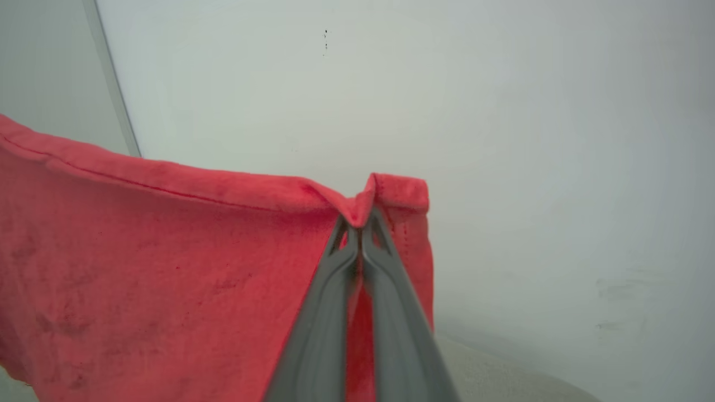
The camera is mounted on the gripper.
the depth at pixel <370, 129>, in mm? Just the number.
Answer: 583
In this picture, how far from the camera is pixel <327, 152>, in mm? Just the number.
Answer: 646
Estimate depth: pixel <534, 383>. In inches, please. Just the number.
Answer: 17.9
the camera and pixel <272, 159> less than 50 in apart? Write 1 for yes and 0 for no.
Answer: 1
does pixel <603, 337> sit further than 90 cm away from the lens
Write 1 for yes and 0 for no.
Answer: 0
